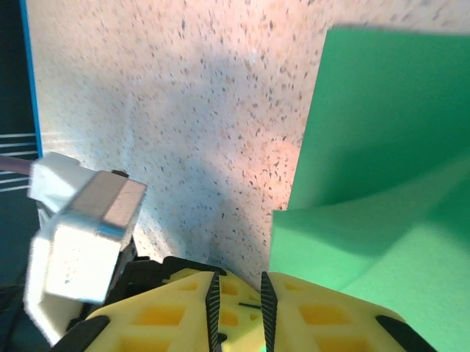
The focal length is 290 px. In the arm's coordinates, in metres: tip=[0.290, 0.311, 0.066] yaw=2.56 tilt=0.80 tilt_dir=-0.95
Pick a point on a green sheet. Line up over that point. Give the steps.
Green sheet: pixel (372, 229)
Going straight down, the gripper lands at: (326, 234)
Gap right in the picture: about 0.020 m
Gap up in the picture: about 0.007 m
Picture right, in the arm's axes = (cos(yaw), sin(yaw)) = (cos(2.56), sin(2.56)) = (-0.836, 0.549)
Picture up, in the arm's axes = (-sin(yaw), cos(yaw)) = (-0.549, -0.836)
Move = gap right * picture right + gap up * picture up = 0.020 * (-0.836, 0.549) + 0.007 * (-0.549, -0.836) = (-0.021, 0.005) m
Target = tip + move = (0.290, 0.311) + (-0.021, 0.005) = (0.269, 0.316) m
Length of the move = sqrt((-0.021)^2 + 0.005^2) = 0.022 m
Lined up before the move (within 0.02 m)? 0.022 >= 0.02, so no
